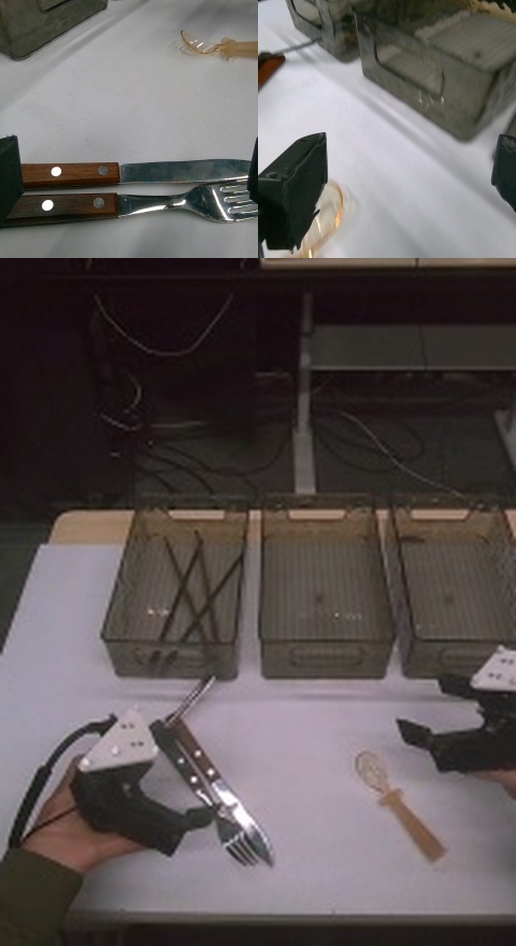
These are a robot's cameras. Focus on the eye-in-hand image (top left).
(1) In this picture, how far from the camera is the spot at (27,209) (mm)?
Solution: Roughly 117 mm
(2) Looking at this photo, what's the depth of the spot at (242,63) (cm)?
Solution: Roughly 24.4 cm
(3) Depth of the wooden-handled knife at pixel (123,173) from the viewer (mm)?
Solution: Roughly 142 mm
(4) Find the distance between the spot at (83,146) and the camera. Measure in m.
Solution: Roughly 0.158 m
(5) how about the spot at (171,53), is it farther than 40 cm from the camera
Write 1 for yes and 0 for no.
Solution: 0
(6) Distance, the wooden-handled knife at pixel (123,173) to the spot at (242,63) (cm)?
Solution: Roughly 18.2 cm
